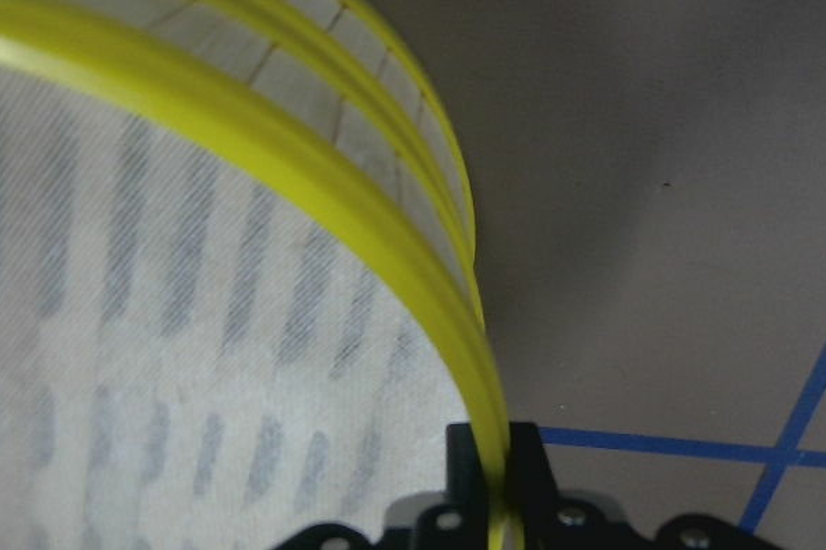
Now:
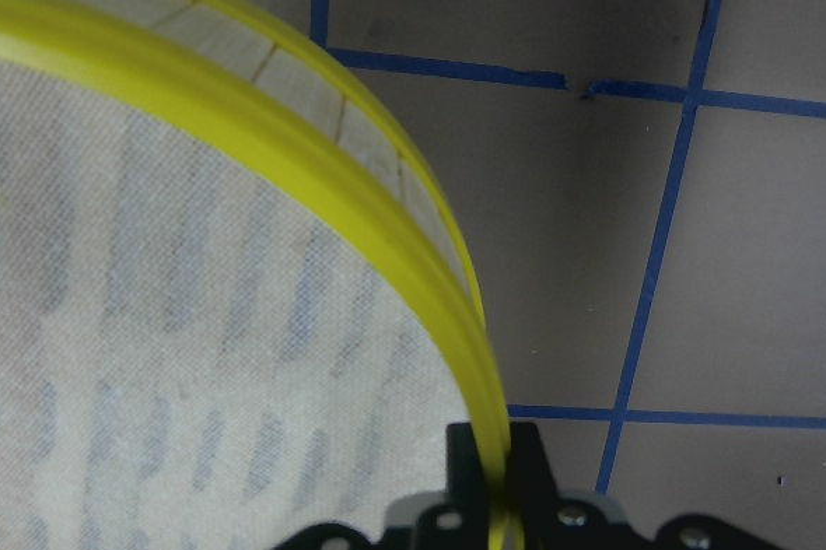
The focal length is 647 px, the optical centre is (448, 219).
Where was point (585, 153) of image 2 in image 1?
out of view
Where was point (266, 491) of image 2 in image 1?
moved
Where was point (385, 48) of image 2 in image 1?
out of view
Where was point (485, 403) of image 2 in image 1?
moved
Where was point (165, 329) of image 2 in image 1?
moved
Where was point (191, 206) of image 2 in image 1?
moved
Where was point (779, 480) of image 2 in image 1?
out of view
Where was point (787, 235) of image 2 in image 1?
out of view
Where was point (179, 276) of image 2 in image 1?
moved
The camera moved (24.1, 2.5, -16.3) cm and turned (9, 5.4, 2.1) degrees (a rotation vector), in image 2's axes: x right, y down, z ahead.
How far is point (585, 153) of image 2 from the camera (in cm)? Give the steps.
Same point in image 1: out of view, so can't triangulate
Estimated depth ≈ 42.1 cm
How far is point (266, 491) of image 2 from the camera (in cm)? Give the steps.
Same point in image 1: it moved, so can't triangulate
Estimated depth ≈ 19.9 cm
